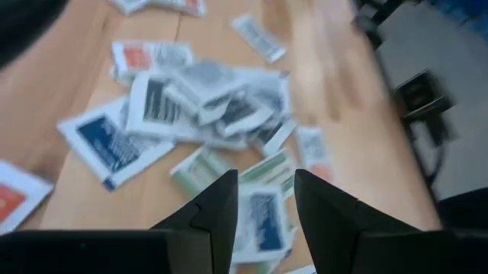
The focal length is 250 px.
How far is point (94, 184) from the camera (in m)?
0.136
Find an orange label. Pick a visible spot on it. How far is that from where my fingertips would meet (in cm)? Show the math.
Where the fingertips would meet: at (268, 182), depth ≈ 11.0 cm
Orange label: at (138, 57), depth ≈ 18.8 cm
Ahead = object depth - fingertip depth = 18.8 - 11.0 = 7.8 cm
Right of the fingertips ≈ -9.2 cm
Down from the fingertips ≈ -8.2 cm
Distance = √(ahead² + right² + down²) = √(7.8² + (-9.2)² + (-8.2)²) = 14.6 cm
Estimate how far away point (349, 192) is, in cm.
21.2
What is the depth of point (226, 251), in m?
0.077
